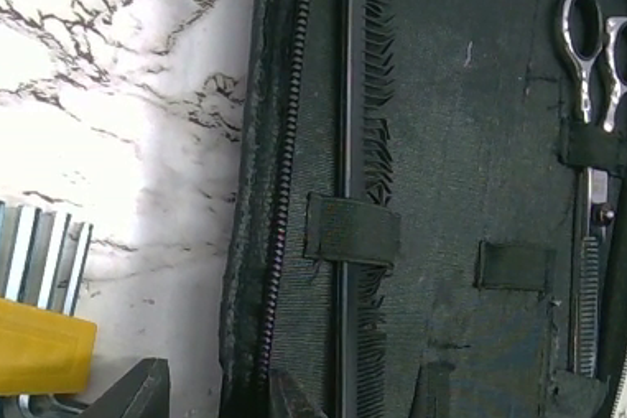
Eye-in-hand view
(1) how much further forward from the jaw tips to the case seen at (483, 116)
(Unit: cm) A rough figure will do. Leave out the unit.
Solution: 9
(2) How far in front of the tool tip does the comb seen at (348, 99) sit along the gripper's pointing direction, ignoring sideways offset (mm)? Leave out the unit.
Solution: 65
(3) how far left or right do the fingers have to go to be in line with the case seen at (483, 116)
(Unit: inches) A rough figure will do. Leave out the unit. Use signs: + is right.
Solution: +3
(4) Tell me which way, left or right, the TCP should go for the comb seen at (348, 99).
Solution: right
